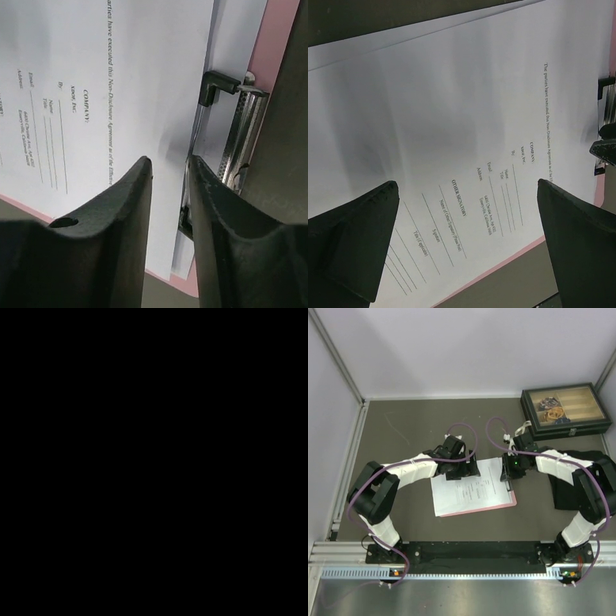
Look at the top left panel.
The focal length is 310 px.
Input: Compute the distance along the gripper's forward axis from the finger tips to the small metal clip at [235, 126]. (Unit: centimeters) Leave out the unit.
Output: 0.9
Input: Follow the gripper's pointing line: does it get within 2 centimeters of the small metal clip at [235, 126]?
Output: nope
